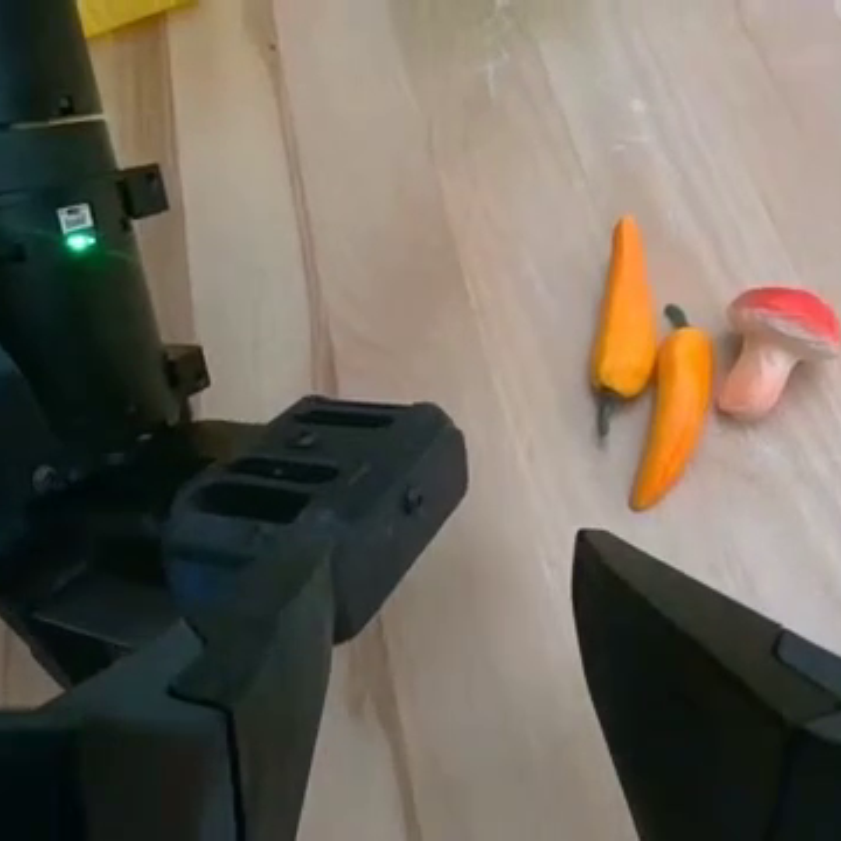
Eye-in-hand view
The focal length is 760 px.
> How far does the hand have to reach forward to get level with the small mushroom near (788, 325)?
about 9 centimetres
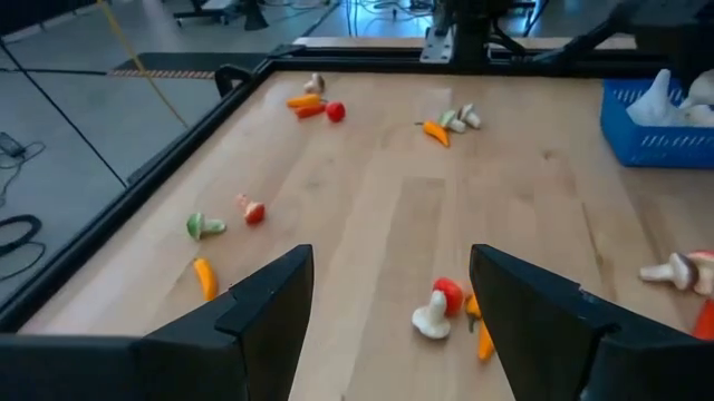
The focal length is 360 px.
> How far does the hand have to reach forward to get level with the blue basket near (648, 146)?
about 28 centimetres
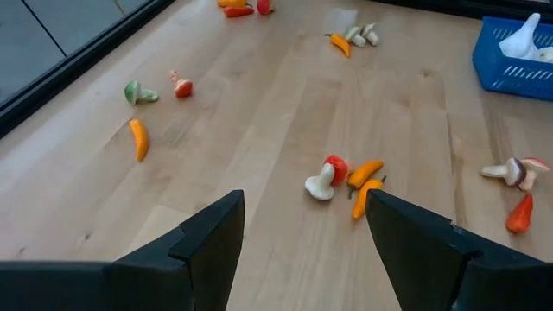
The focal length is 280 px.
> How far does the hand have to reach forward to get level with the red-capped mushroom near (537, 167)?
about 17 centimetres
